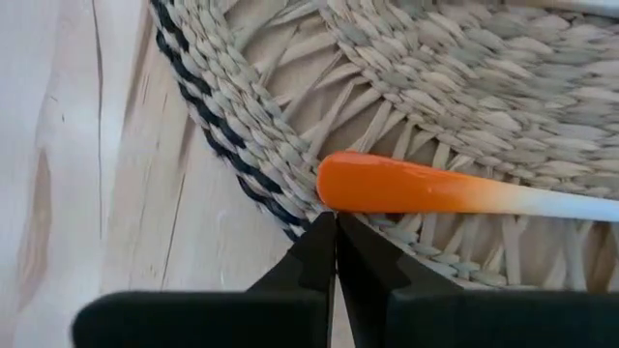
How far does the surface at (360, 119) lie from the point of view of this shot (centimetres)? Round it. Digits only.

13

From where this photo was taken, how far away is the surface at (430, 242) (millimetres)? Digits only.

125

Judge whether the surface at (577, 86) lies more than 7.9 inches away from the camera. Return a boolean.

false

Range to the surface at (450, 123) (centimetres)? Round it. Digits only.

12

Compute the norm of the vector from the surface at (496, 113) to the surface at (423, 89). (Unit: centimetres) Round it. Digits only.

3

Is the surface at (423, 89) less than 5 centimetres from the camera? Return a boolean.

false

